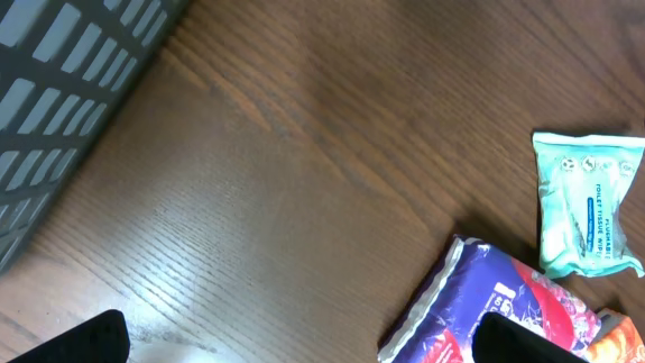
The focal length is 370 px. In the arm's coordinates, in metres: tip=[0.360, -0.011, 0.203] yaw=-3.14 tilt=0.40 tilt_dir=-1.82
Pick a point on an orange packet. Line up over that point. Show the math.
Orange packet: at (616, 353)
Spot straight below the gripper: (271, 225)
Gap right in the image ≈ 0.292 m
Gap up in the image ≈ -0.105 m
Image right, in the arm's axes = (cos(yaw), sin(yaw)) = (cos(-3.14), sin(-3.14)) = (-1.000, -0.002)
Image up, in the arm's axes = (-sin(yaw), cos(yaw)) = (0.002, -1.000)
Move = gap right × image right + gap up × image up = 0.292 × (-1.000, -0.002) + (-0.105) × (0.002, -1.000) = (-0.292, 0.104) m
New position = tip + move = (0.360, -0.011) + (-0.292, 0.104) = (0.068, 0.093) m
Distance to move = √((-0.292)² + 0.104²) = 0.310 m
Lined up already (within 0.02 m)? 0.310 ≥ 0.02, so no
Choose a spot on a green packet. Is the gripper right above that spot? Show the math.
Green packet: at (589, 163)
Spot straight below the gripper: (271, 225)
Gap right in the image ≈ 0.255 m
Gap up in the image ≈ 0.055 m
Image right, in the arm's axes = (cos(yaw), sin(yaw)) = (cos(-3.14), sin(-3.14)) = (-1.000, -0.002)
Image up, in the arm's axes = (-sin(yaw), cos(yaw)) = (0.002, -1.000)
Move = gap right × image right + gap up × image up = 0.255 × (-1.000, -0.002) + 0.055 × (0.002, -1.000) = (-0.255, -0.056) m
New position = tip + move = (0.360, -0.011) + (-0.255, -0.056) = (0.105, -0.067) m
Distance to move = √((-0.255)² + (-0.056)²) = 0.261 m
Lined up (within 0.02 m)? 0.261 ≥ 0.02, so no
